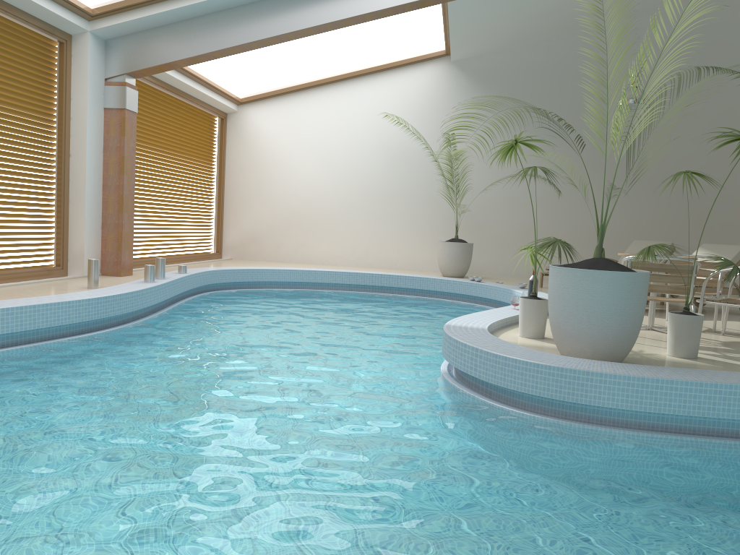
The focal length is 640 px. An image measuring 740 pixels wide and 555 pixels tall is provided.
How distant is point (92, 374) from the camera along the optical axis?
14.3ft

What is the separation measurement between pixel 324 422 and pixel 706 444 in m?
2.13

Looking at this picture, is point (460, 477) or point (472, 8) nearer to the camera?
point (460, 477)

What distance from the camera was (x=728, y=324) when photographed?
22.9 feet

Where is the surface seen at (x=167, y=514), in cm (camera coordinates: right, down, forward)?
(-75, 88, 237)

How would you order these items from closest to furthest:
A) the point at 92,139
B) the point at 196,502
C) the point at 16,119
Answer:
the point at 196,502 < the point at 16,119 < the point at 92,139

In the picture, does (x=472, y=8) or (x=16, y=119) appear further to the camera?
(x=472, y=8)

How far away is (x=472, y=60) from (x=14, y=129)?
8329 mm

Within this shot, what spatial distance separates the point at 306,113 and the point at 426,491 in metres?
11.2

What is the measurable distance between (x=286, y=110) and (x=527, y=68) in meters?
4.84

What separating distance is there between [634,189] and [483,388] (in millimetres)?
9232

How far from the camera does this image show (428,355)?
18.6 feet

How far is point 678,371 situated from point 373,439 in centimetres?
192

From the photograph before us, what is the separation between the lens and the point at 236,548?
2.16m

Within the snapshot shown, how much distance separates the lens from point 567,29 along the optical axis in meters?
11.8

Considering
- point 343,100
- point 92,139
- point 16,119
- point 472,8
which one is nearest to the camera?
point 16,119

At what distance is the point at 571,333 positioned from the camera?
14.0ft

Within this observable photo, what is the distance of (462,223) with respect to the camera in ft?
41.7

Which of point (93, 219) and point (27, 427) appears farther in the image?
point (93, 219)

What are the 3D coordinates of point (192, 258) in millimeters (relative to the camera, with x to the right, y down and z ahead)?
(-3319, -358, 11989)

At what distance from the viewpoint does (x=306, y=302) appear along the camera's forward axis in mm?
8950

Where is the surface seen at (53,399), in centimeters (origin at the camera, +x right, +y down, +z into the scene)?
(-185, 71, 374)

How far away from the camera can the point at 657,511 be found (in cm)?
264
